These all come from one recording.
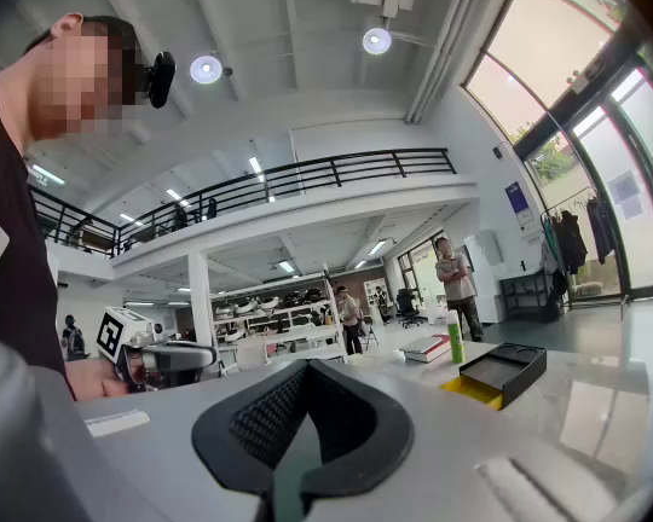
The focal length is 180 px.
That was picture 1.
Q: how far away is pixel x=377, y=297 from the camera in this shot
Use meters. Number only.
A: 5.94
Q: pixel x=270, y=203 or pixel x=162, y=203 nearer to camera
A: pixel x=270, y=203
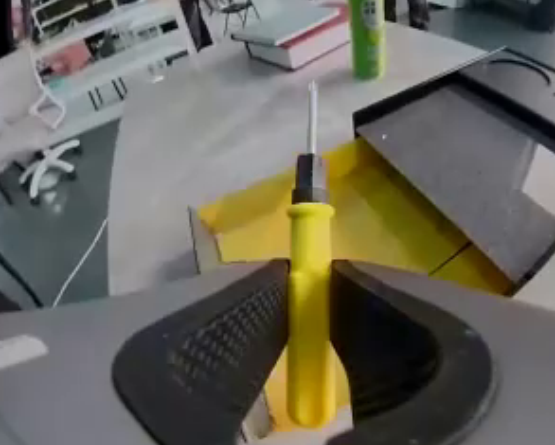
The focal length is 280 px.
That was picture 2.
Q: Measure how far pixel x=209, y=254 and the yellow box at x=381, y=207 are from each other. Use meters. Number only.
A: 0.17
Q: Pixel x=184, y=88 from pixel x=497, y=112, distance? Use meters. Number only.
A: 0.56
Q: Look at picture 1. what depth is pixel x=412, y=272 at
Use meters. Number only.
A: 5.84
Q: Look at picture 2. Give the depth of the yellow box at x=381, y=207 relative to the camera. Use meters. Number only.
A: 0.27
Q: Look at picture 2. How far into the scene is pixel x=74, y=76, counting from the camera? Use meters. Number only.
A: 2.06
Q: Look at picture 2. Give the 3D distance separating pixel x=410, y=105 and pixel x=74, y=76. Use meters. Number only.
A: 2.87
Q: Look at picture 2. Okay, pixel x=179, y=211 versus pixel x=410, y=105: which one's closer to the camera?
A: pixel x=410, y=105
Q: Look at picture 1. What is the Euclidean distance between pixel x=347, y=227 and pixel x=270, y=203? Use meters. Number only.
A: 1.80
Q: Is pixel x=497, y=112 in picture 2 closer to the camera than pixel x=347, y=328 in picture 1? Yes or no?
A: Yes.
